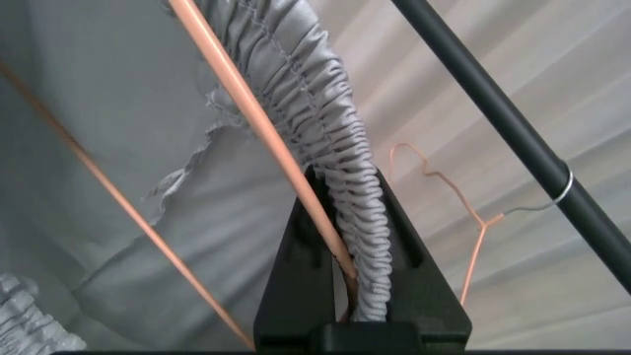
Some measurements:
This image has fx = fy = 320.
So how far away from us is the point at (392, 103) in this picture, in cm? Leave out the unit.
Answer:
101
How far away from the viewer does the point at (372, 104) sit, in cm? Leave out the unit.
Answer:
105
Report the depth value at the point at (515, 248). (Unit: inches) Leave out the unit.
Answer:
34
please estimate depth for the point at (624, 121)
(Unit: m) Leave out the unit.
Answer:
0.68
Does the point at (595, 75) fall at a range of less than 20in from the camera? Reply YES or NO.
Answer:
NO
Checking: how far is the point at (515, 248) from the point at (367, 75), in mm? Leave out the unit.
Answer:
667
